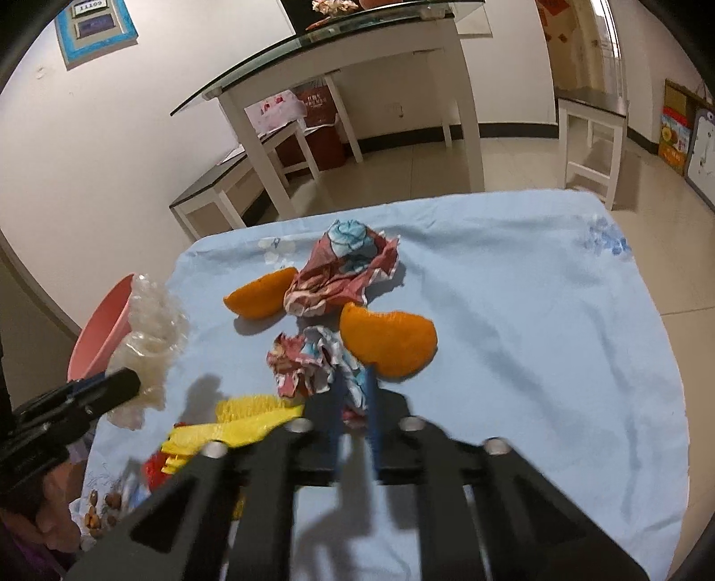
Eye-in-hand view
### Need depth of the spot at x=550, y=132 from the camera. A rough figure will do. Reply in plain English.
Measured from the camera, the spot at x=550, y=132 is 125 centimeters away.

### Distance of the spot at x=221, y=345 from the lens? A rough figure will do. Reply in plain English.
The spot at x=221, y=345 appears at a camera distance of 22 centimeters.

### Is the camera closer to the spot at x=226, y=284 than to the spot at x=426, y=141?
Yep.

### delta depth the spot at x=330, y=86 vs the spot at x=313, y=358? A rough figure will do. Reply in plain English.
The extra depth of the spot at x=330, y=86 over the spot at x=313, y=358 is 112 centimeters.

